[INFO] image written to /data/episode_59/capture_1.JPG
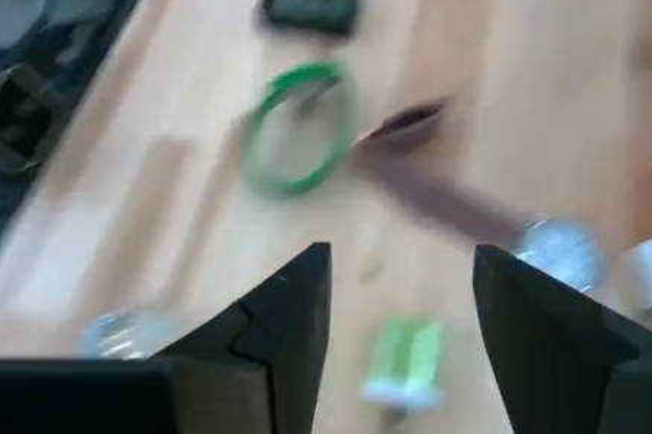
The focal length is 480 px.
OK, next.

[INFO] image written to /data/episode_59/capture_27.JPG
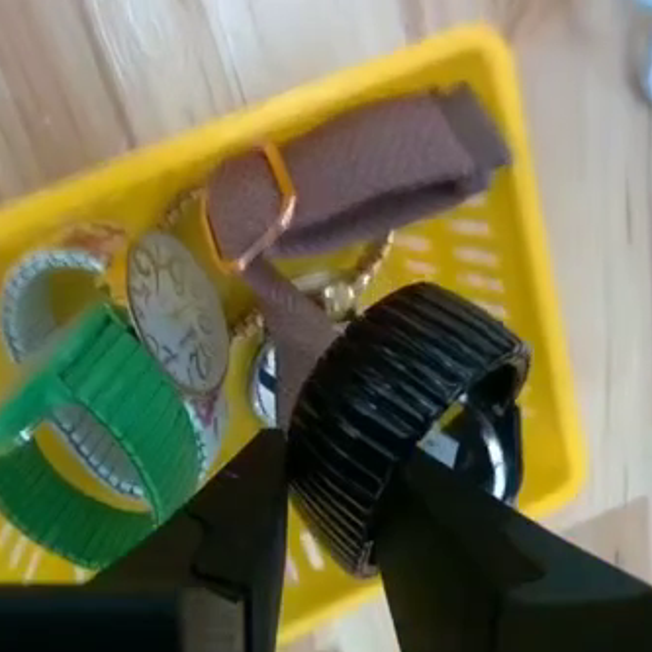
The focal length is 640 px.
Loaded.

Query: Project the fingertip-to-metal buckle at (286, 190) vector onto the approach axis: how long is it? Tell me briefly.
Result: Still 19 millimetres.
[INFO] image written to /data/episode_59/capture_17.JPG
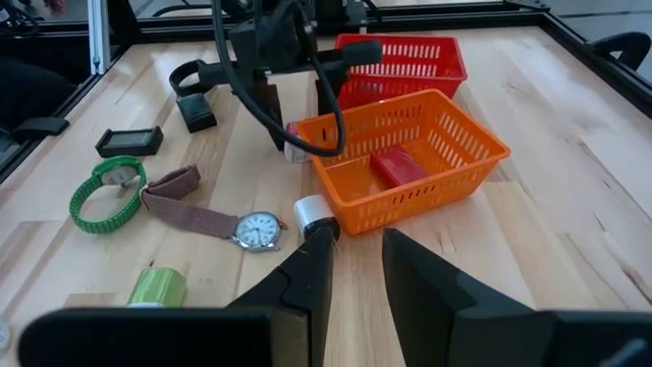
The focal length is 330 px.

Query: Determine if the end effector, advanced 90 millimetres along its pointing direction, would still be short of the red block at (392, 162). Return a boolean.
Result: true
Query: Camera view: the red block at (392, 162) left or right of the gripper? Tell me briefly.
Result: Right, judging by the image.
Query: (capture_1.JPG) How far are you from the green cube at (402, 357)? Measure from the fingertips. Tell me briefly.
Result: 105 millimetres from the fingertips.
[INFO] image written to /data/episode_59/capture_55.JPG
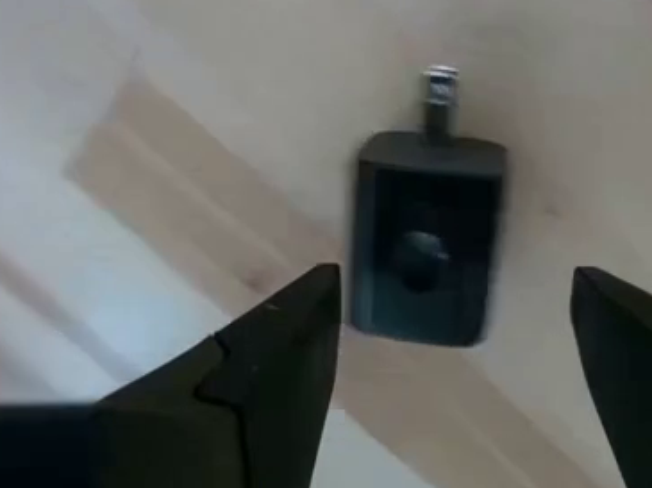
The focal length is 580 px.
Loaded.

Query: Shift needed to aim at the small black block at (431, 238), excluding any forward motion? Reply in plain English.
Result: 5 millimetres to the left and 4 millimetres up, then it's aligned.
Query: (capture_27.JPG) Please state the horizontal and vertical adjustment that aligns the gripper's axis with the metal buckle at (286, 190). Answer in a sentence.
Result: Shift 8 millimetres to the left and 42 millimetres up.
